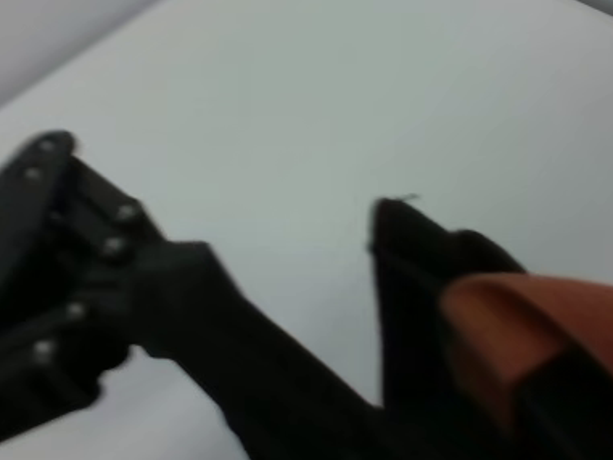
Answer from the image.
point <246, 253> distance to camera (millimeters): 514
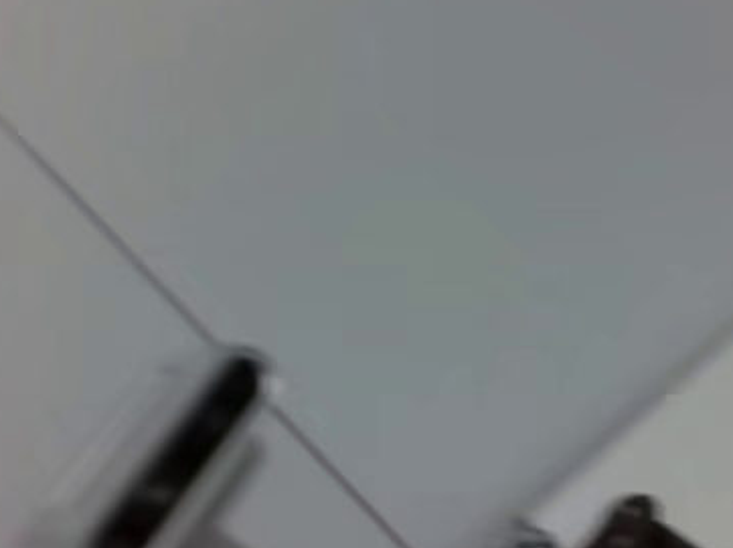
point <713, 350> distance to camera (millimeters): 788
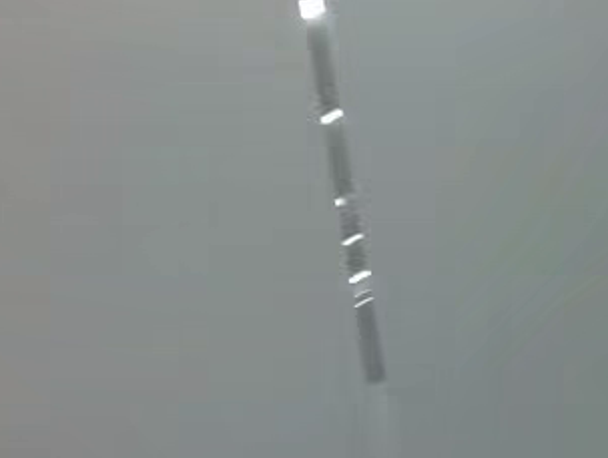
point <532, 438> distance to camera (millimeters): 829
